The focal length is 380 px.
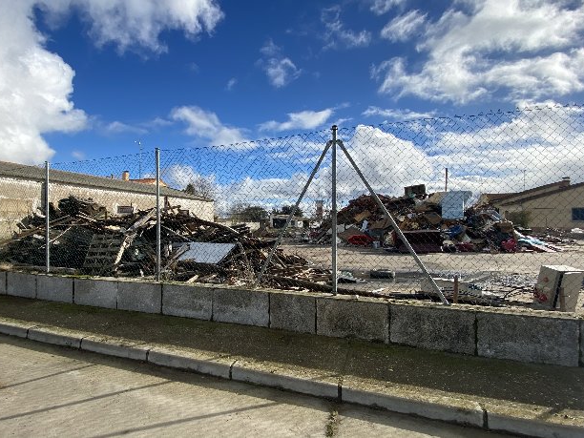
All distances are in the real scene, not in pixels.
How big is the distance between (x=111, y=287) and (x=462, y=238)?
1832 centimetres

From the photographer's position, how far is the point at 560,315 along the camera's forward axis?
416cm

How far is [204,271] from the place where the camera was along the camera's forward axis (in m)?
8.68

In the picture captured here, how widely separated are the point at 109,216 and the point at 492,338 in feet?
39.7

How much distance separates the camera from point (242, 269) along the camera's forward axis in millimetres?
8984

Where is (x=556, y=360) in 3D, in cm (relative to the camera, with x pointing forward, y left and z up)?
(410, -269, -144)

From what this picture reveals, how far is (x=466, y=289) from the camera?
7.58m

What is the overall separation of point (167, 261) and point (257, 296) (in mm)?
4458

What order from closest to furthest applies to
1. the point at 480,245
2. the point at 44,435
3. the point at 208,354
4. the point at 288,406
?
1. the point at 44,435
2. the point at 288,406
3. the point at 208,354
4. the point at 480,245

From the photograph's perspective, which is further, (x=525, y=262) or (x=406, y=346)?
(x=525, y=262)

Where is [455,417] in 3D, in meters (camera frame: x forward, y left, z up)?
(3.29, -1.35, -1.65)

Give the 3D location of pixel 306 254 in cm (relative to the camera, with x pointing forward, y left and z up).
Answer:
(1864, -67, -171)

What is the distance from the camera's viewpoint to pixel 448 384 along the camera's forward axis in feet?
12.2

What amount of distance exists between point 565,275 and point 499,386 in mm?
2779

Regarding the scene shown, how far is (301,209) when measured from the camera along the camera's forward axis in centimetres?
568

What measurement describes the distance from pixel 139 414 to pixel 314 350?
2036 millimetres

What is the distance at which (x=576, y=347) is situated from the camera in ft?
13.2

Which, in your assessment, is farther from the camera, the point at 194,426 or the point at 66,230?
the point at 66,230

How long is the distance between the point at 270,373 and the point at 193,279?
4.13 meters

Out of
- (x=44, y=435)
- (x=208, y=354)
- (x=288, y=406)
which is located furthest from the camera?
(x=208, y=354)

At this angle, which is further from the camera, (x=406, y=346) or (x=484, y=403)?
(x=406, y=346)

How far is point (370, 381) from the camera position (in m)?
3.79

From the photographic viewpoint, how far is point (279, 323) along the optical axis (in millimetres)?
5220
